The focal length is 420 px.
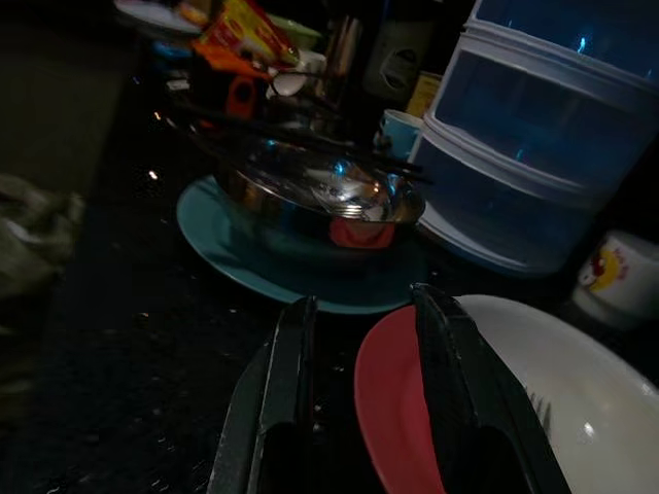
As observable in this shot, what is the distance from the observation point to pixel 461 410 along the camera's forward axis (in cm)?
7.1

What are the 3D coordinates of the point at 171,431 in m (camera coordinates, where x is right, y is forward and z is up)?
(-0.080, 0.208, -0.097)

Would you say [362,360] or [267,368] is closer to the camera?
[267,368]

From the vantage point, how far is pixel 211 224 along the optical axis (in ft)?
1.079

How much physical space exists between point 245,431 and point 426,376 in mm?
41

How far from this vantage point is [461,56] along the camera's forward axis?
0.451m

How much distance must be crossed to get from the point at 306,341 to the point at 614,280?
434mm

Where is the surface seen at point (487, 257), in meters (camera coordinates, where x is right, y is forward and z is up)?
(0.176, 0.465, -0.020)

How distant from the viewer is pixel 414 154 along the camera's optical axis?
50.6cm

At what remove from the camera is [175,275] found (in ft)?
1.015

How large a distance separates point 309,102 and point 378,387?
58.4cm

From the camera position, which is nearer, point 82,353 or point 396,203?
point 82,353

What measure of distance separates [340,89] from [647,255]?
0.494 metres

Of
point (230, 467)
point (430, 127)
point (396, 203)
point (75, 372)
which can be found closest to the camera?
point (230, 467)

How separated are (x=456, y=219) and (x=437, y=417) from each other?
0.424 m

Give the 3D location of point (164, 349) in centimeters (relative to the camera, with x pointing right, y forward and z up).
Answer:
(-10.0, 24.9, -6.6)

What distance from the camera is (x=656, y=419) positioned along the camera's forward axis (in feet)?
0.815

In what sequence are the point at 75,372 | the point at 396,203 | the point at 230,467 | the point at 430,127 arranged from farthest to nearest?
1. the point at 430,127
2. the point at 396,203
3. the point at 75,372
4. the point at 230,467

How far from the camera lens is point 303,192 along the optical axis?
0.335m

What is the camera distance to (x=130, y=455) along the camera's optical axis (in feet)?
0.629

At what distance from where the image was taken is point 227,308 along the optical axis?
297 mm

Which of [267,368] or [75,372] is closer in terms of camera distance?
[267,368]

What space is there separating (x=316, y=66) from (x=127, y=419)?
27.87 inches
